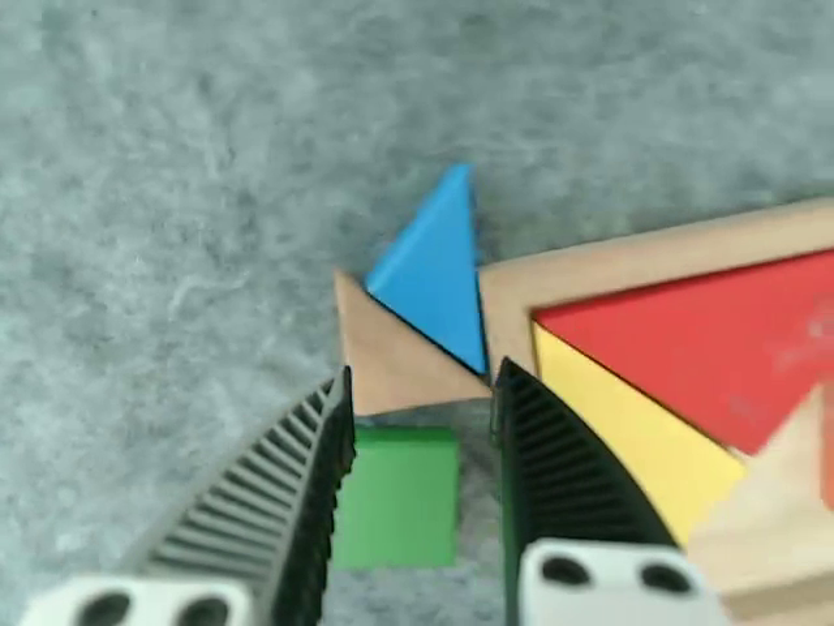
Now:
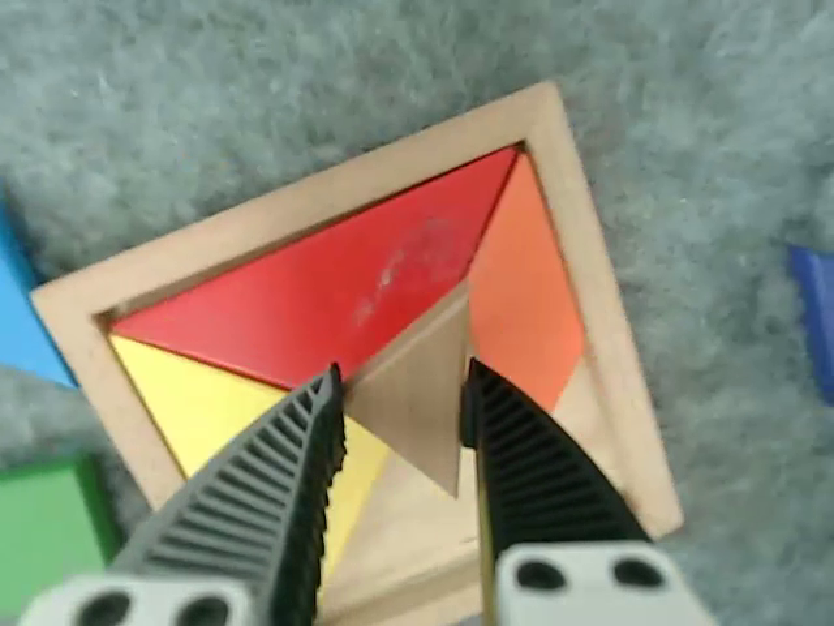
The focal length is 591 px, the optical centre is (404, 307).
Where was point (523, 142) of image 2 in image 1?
out of view
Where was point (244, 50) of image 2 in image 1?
[718, 85]
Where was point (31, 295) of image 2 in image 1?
[479, 272]
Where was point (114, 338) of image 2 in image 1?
[537, 328]
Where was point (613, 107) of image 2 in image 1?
out of view
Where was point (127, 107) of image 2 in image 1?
[599, 116]
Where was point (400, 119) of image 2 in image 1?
[828, 177]
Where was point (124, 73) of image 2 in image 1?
[606, 84]
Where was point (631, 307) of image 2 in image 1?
out of view
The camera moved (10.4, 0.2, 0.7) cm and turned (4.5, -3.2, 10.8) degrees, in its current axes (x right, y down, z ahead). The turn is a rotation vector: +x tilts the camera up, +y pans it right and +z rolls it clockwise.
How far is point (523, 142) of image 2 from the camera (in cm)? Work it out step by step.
Same point in image 1: out of view, so can't triangulate
Depth ≈ 13.3 cm
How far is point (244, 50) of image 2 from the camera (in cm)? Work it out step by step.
Same point in image 1: (718, 85)
Lens distortion: small
Corrected for the turn = (718, 85) rotated by (-4.5, 3.2, -10.8) degrees = (708, 73)
Disparity in x = 708 - 244 = 464 px
Pixels from centre = 708 - 404 = 304 px
Depth = (focal length · move right - pixels from centre · move ahead) / disparity = (591 · 10.4 - 304 · 0.7) / 464 = (6146.4 - 212.8) / 464 = 5933.6 / 464 = 12.8 cm
